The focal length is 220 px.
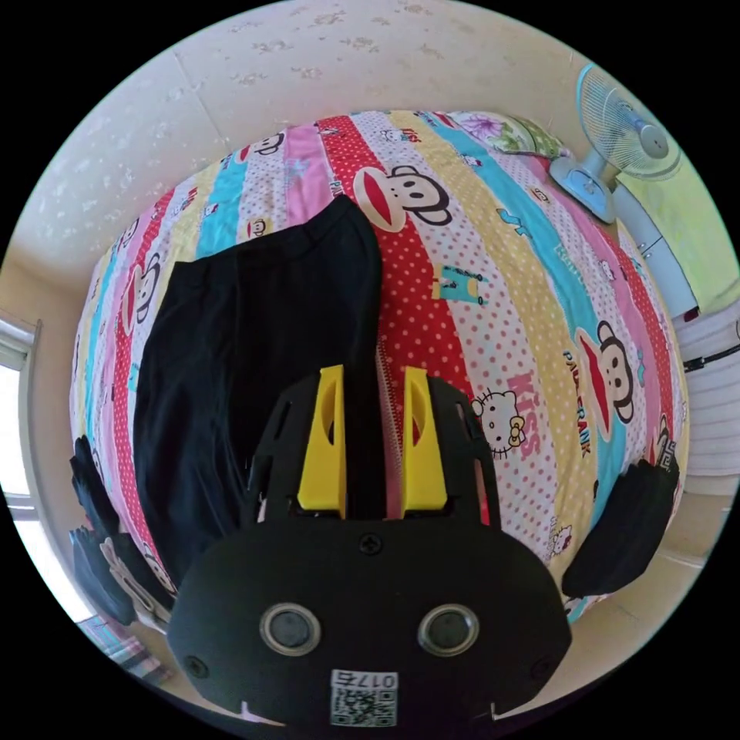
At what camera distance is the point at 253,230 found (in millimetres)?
287

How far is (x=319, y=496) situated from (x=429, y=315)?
0.23 metres

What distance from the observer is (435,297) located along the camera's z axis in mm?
251

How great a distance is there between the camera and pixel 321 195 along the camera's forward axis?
11.65 inches

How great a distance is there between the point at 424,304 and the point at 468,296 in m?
0.06

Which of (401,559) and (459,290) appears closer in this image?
(401,559)

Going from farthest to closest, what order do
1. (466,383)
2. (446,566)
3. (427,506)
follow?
(466,383), (427,506), (446,566)

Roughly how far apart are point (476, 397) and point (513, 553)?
0.21m

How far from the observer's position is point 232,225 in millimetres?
291

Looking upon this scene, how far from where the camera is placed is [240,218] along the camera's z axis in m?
0.29

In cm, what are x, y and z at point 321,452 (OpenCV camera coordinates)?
(-1.7, 2.6, 7.5)

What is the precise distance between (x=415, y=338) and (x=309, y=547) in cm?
22.7

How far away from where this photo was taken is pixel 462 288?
253mm

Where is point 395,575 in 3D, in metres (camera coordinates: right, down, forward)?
(0.006, 0.045, 0.039)

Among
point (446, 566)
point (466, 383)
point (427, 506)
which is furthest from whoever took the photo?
point (466, 383)

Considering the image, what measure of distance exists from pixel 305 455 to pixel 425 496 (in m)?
0.04

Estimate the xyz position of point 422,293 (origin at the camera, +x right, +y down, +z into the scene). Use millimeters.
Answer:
(66, -109, 252)

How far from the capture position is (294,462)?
71 mm

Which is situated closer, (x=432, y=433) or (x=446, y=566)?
(x=446, y=566)

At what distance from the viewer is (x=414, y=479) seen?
0.07m

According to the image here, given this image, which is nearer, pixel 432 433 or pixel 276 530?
pixel 276 530

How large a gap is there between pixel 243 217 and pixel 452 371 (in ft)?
1.44

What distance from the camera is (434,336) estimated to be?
0.24 m
